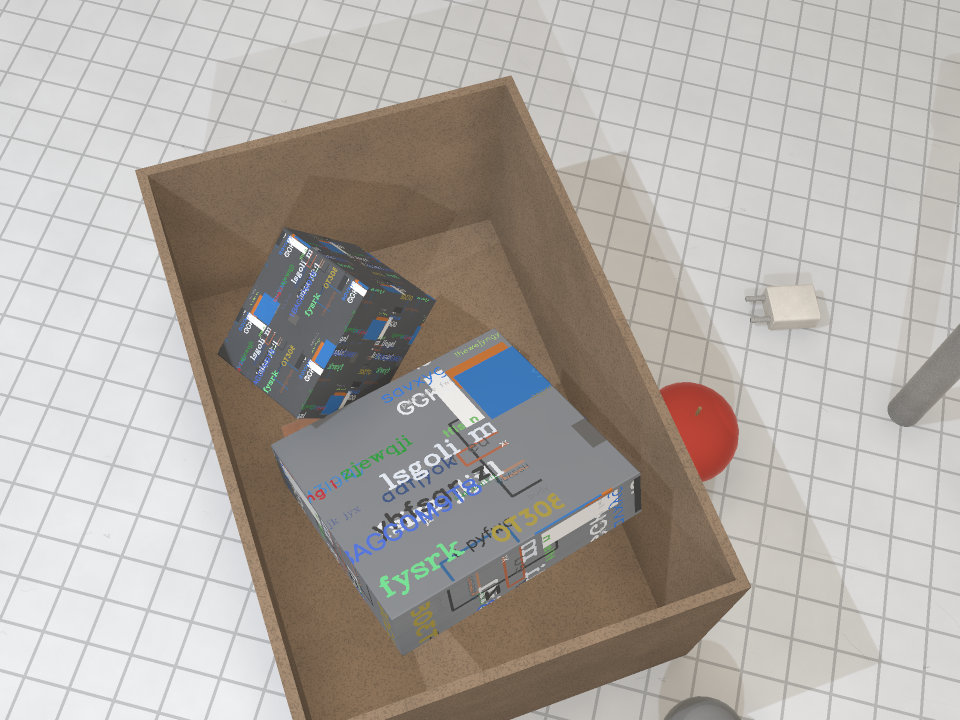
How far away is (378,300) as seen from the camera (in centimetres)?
71.6

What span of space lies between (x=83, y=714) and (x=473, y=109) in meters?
0.481

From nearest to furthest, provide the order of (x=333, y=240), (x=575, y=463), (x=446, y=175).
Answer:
(x=575, y=463) → (x=333, y=240) → (x=446, y=175)

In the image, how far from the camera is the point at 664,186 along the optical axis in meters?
0.984

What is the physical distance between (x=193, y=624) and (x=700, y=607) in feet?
1.150

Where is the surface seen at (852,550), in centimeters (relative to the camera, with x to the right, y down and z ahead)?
(26.9, 13.8, 85.1)

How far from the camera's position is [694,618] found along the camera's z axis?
685mm

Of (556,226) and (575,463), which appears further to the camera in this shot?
(556,226)

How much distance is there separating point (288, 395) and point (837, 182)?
53.0cm

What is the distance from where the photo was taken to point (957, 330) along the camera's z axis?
2.589ft

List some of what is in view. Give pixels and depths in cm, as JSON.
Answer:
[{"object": "box", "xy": [455, 486], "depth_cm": 69.2}]

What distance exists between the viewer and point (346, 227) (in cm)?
89.3

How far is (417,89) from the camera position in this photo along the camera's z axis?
1015mm

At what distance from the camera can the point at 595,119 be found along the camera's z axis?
1.011m

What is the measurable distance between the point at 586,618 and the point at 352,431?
0.720 feet

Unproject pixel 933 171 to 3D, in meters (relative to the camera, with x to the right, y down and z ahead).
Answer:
(0.387, -0.161, 1.007)

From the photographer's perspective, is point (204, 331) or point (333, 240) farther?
point (204, 331)

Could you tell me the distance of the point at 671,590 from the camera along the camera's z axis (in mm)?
780
